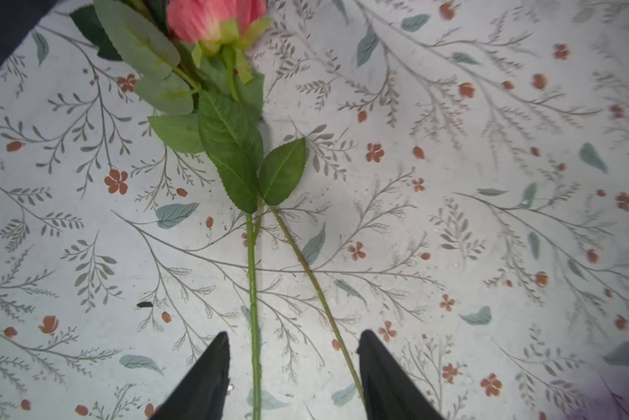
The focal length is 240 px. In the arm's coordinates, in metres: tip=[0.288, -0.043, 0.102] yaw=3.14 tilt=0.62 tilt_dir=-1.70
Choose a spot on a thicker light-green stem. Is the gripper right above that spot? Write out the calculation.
Thicker light-green stem: pixel (257, 362)
Where the gripper would land: (281, 299)
Error right in the image ~ -0.018 m
Error up in the image ~ -0.041 m
Image right, in the arm's axes = (cos(yaw), sin(yaw)) = (cos(3.14), sin(3.14)) = (-1.000, 0.002)
Image up, in the arm's axes = (-sin(yaw), cos(yaw)) = (-0.002, -1.000)
Move = error right * image right + error up * image up = -0.018 * (-1.000, 0.002) + (-0.041) * (-0.002, -1.000) = (0.018, 0.041) m
Goal = tip + move = (0.288, -0.043) + (0.018, 0.041) = (0.306, -0.002) m
Length of the move = sqrt(0.018**2 + 0.041**2) = 0.045 m
Lined up (within 0.02 m)? 0.045 >= 0.02, so no
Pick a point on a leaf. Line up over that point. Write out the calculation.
Leaf: pixel (171, 213)
Where the gripper would land: (281, 299)
Error right in the image ~ -0.086 m
Error up in the image ~ 0.062 m
Image right, in the arm's axes = (cos(yaw), sin(yaw)) = (cos(3.14), sin(3.14)) = (-1.000, 0.002)
Image up, in the arm's axes = (-sin(yaw), cos(yaw)) = (-0.002, -1.000)
Move = error right * image right + error up * image up = -0.086 * (-1.000, 0.002) + 0.062 * (-0.002, -1.000) = (0.086, -0.062) m
Goal = tip + move = (0.288, -0.043) + (0.086, -0.062) = (0.374, -0.105) m
Length of the move = sqrt(0.086**2 + (-0.062)**2) = 0.106 m
Lined up before the move (within 0.02 m)? 0.106 >= 0.02, so no
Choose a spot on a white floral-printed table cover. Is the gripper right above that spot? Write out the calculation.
White floral-printed table cover: pixel (457, 204)
Where the gripper would land: (281, 299)
Error right in the image ~ 0.150 m
Error up in the image ~ 0.069 m
Image right, in the arm's axes = (cos(yaw), sin(yaw)) = (cos(3.14), sin(3.14)) = (-1.000, 0.002)
Image up, in the arm's axes = (-sin(yaw), cos(yaw)) = (-0.002, -1.000)
Move = error right * image right + error up * image up = 0.150 * (-1.000, 0.002) + 0.069 * (-0.002, -1.000) = (-0.150, -0.069) m
Goal = tip + move = (0.288, -0.043) + (-0.150, -0.069) = (0.138, -0.112) m
Length of the move = sqrt((-0.150)**2 + (-0.069)**2) = 0.165 m
Lined up (within 0.02 m)? 0.165 >= 0.02, so no
